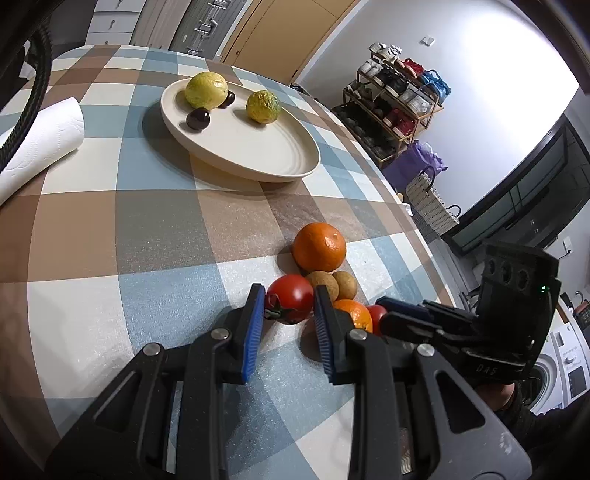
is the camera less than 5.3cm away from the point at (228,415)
no
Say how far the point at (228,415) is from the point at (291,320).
approx. 7.7cm
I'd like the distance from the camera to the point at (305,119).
approx. 46.2cm
